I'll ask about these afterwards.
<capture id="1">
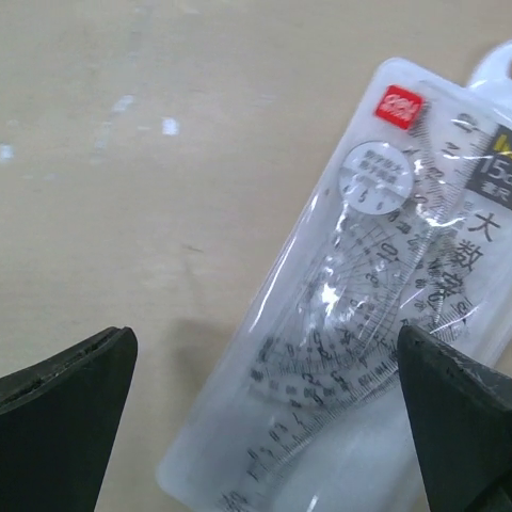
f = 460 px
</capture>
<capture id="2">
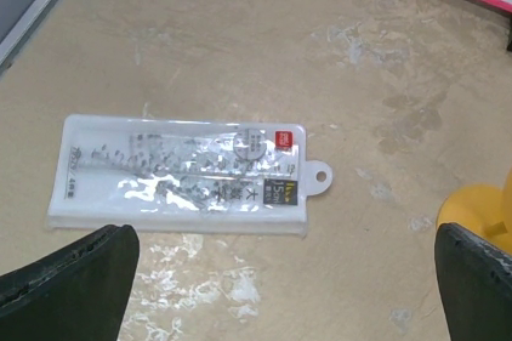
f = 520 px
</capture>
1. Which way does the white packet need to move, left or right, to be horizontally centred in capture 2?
Right
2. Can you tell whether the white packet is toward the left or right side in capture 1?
Right
